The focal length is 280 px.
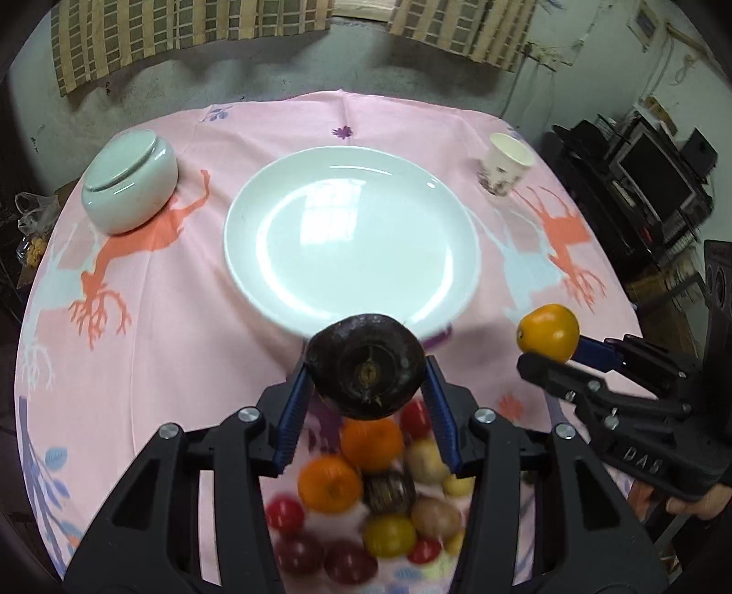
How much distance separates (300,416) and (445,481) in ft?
0.540

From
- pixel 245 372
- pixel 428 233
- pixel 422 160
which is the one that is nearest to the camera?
pixel 245 372

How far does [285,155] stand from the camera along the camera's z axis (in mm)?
327

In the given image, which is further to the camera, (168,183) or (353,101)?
(353,101)

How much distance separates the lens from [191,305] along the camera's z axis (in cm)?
22.3

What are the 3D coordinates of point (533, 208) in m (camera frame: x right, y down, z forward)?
(0.265, -0.132, 0.376)

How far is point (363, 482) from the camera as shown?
0.172m

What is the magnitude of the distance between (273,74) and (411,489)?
1.032m

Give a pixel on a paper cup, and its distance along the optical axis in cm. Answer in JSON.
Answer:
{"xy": [503, 169], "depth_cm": 32.0}

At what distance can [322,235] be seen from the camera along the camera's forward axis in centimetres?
28.2

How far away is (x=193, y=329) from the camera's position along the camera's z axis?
0.701ft

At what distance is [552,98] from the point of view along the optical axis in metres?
0.814

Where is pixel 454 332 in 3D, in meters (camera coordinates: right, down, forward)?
(0.085, 0.041, 0.261)

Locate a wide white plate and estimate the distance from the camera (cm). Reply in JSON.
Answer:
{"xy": [274, 206], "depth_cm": 28.2}

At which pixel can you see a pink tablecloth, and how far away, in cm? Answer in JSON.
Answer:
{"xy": [182, 347], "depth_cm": 20.4}

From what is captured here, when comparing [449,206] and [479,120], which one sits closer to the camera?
[449,206]

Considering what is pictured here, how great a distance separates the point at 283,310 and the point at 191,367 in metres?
0.098

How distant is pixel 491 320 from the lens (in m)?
0.275

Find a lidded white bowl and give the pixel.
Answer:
[130,181]

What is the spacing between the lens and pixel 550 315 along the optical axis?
0.438 ft

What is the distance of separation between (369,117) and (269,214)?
269mm
